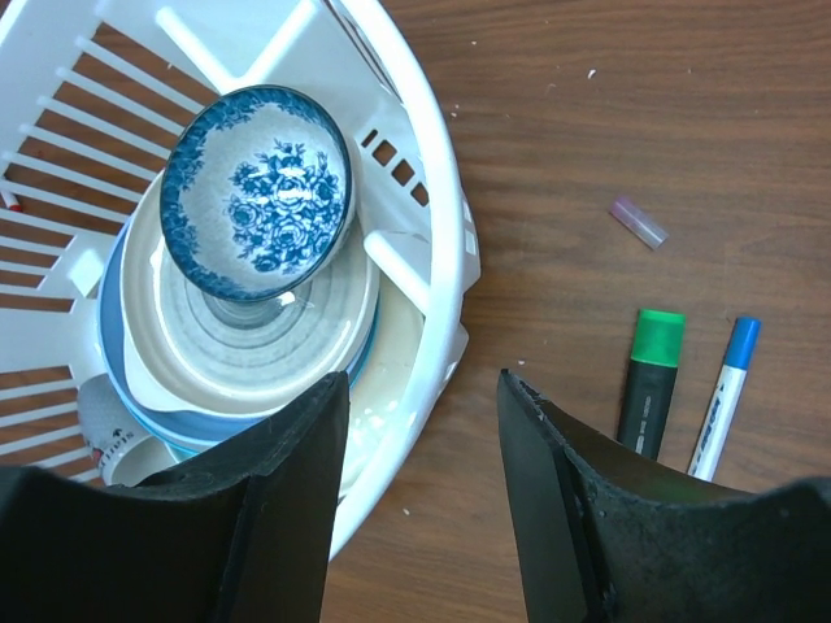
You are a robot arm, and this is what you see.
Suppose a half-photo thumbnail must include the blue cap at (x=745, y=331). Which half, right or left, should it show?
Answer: right
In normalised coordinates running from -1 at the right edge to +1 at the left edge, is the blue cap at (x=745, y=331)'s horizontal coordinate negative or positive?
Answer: negative
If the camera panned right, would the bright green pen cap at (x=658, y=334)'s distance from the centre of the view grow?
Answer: no
